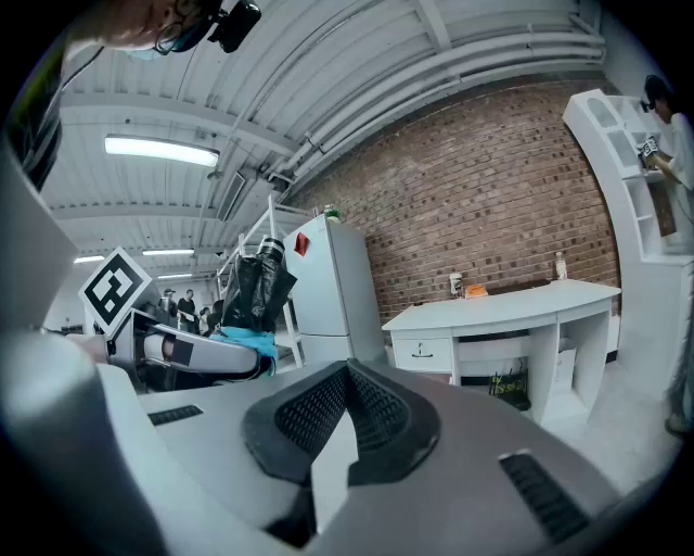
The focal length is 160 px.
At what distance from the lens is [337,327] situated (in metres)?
1.051

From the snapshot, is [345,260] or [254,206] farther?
[254,206]

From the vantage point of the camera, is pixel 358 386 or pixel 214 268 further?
pixel 214 268

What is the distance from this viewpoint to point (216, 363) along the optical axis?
0.363 feet

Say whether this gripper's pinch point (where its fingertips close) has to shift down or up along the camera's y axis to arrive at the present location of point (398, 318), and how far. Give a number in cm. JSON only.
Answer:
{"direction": "down", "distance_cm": 18.7}

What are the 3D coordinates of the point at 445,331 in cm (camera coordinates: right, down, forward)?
(46.1, 24.8, 70.0)

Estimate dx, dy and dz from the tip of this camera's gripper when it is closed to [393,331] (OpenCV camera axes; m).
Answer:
(0.253, 0.234, 0.761)

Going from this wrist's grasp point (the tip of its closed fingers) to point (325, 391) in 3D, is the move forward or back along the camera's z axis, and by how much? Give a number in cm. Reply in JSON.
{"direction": "back", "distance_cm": 2.6}

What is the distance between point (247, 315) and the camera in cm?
14.8

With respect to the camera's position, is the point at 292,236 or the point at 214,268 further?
the point at 214,268

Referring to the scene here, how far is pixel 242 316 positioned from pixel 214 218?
336.1 centimetres

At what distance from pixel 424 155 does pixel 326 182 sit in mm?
1122

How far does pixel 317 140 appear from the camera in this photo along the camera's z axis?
1332 millimetres

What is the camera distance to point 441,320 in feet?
2.370

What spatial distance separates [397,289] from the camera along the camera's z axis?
140.4 cm

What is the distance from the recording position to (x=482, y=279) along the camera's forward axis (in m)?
0.995

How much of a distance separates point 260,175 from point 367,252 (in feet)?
5.961

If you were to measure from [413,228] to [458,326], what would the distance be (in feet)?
2.893

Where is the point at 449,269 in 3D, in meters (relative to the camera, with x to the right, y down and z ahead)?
(0.768, -0.076, 1.135)

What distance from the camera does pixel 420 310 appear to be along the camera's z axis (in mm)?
1064

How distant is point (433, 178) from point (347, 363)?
1510 millimetres

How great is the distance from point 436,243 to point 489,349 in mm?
857

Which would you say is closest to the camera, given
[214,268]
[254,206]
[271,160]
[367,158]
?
[367,158]

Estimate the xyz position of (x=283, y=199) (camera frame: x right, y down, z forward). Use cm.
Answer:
(-96.5, -119.5, 219.8)

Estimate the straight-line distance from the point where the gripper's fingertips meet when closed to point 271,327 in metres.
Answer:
0.102

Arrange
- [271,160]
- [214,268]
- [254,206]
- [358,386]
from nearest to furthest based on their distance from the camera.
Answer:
[358,386] → [271,160] → [254,206] → [214,268]

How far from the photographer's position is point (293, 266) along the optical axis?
49.78 inches
